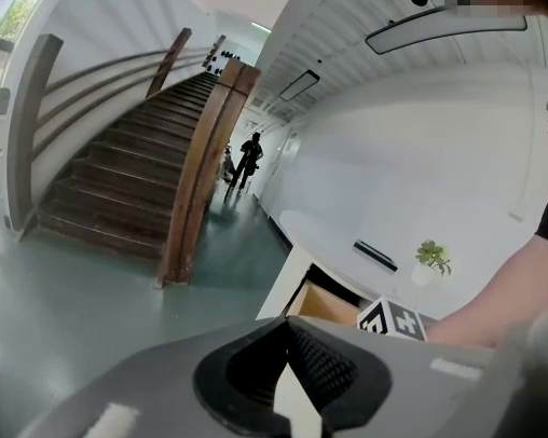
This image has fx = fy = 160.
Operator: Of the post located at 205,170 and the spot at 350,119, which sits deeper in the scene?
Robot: My answer is the spot at 350,119.
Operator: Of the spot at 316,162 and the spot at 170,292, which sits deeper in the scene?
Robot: My answer is the spot at 316,162.
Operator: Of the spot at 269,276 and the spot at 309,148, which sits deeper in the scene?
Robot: My answer is the spot at 309,148.
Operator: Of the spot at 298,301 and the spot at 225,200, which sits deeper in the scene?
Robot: My answer is the spot at 225,200.
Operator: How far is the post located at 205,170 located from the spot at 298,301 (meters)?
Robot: Around 0.73 meters.
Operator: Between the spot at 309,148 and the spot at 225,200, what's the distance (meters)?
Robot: About 1.87 meters.
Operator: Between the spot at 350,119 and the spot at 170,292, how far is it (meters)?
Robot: Roughly 2.62 meters.
